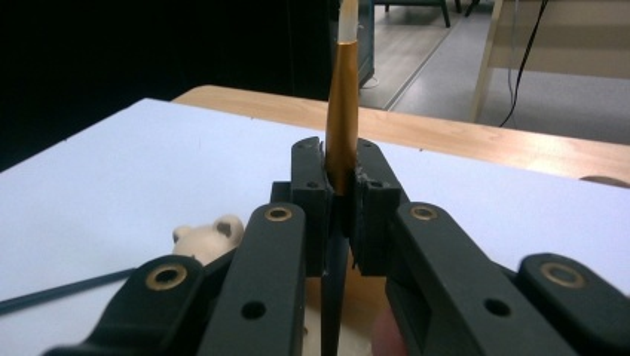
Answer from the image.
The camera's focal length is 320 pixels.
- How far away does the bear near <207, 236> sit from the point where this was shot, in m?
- 0.106 meters, roughly.
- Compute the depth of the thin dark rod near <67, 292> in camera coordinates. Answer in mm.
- I'd say 215 millimeters.
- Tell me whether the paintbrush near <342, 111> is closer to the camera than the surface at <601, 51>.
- Yes.
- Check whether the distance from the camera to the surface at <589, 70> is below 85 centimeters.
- No.
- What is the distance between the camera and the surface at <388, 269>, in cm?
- Depth: 8.4 centimeters.
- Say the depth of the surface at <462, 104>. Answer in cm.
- Roughly 177.4 centimeters.
